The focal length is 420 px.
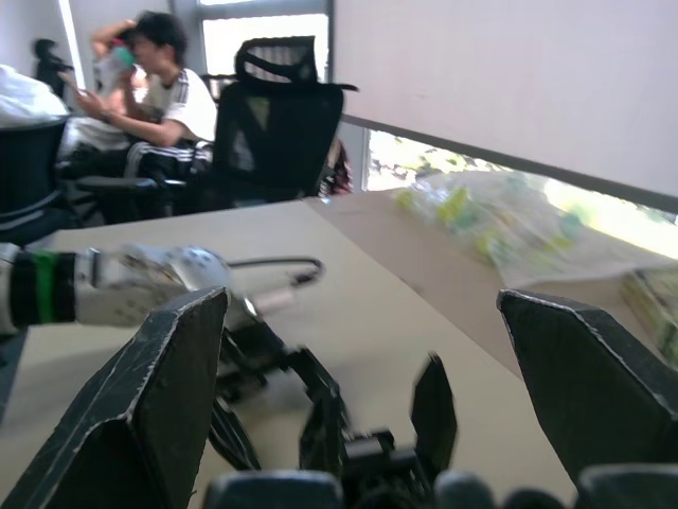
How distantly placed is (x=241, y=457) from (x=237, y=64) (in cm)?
119.1

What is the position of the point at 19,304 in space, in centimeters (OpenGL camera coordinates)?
(-23.2, -3.7, -30.0)

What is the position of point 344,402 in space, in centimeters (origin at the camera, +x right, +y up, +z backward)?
(0.4, -11.8, -33.2)

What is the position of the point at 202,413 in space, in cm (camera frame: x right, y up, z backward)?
(-2.7, -3.1, -8.1)

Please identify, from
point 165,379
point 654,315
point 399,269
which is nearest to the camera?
point 165,379

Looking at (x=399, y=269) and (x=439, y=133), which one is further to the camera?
(x=439, y=133)

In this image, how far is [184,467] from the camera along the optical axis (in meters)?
0.07

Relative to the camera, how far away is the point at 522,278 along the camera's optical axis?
1.591ft

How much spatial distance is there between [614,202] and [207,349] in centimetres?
92.5

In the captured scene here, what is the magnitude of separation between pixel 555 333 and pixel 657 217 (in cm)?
86.0

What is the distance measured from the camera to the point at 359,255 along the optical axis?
584mm

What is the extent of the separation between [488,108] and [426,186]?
0.45 m

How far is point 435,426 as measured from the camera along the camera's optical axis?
194 millimetres

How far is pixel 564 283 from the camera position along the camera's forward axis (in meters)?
0.47

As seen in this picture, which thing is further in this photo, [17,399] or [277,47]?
[277,47]

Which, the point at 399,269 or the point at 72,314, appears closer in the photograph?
the point at 72,314

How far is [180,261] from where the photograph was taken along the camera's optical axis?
0.33 meters

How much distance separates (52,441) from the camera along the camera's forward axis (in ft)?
0.18

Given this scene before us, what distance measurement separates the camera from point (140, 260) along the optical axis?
324 mm

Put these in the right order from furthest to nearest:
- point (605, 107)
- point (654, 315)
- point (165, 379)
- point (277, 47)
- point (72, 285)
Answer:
point (277, 47) > point (605, 107) > point (654, 315) > point (72, 285) > point (165, 379)

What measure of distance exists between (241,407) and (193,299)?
0.26 metres

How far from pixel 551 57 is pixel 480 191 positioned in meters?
0.46

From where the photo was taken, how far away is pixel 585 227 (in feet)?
1.93
